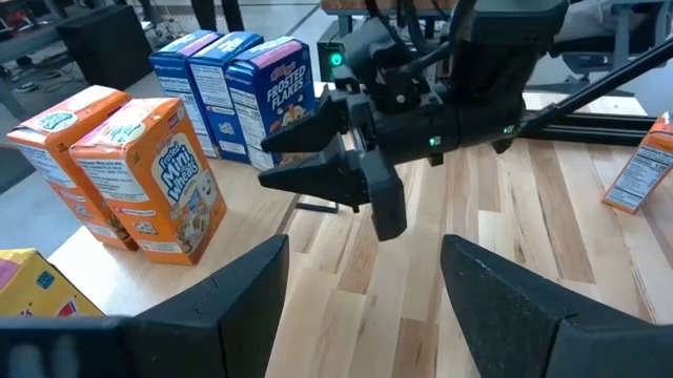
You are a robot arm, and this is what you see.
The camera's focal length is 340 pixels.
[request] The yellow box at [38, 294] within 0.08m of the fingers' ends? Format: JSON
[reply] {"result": false}
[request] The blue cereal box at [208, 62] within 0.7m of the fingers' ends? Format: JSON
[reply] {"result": true}
